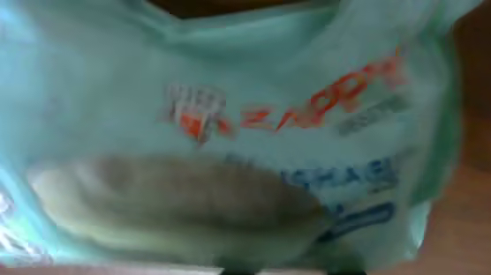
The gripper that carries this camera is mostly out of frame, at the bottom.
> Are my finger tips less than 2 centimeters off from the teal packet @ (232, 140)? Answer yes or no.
No
